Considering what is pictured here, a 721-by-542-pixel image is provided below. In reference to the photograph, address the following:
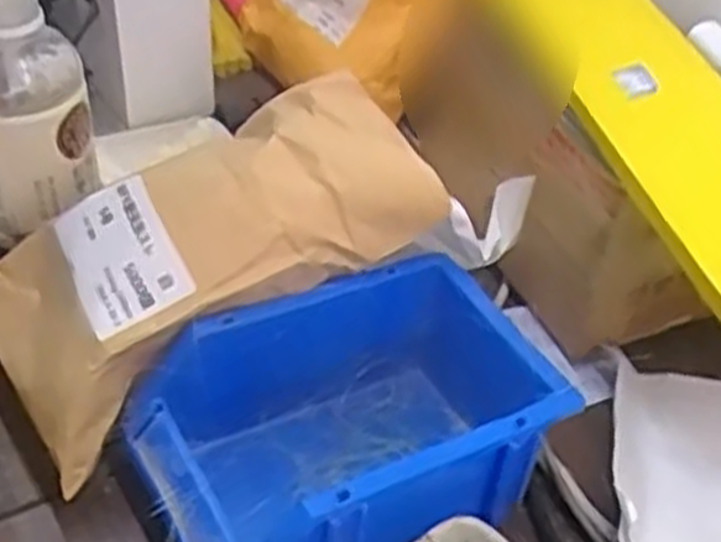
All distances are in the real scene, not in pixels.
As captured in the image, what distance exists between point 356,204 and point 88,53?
1.047 ft

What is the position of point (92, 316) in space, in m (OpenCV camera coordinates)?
(-0.127, 0.021, 0.470)

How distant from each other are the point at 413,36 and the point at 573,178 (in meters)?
0.197

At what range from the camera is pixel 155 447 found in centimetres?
45.7

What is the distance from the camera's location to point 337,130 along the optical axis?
0.494 meters

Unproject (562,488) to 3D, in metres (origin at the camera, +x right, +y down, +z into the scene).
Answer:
(0.099, 0.107, 0.482)

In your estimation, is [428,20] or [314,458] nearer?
[314,458]

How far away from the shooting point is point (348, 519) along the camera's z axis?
0.396 metres

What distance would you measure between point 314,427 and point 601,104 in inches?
8.70

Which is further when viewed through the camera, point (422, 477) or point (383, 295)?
point (383, 295)

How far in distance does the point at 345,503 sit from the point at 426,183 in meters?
0.168

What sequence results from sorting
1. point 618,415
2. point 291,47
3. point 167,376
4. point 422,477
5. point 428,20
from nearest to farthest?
point 422,477 < point 167,376 < point 618,415 < point 428,20 < point 291,47

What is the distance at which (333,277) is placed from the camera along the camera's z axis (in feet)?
1.611

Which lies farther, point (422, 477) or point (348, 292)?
point (348, 292)

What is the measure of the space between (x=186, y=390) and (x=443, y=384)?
14.3 cm

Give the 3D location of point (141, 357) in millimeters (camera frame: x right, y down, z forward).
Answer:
(-103, 40, 466)

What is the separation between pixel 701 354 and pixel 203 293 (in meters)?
0.302

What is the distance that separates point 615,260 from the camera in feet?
1.668

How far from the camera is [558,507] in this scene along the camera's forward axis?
0.482 metres

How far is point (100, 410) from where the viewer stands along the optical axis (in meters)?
0.466

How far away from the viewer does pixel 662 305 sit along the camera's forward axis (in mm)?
550

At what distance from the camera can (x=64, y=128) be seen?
0.573 metres

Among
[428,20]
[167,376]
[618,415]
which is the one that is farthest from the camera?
[428,20]
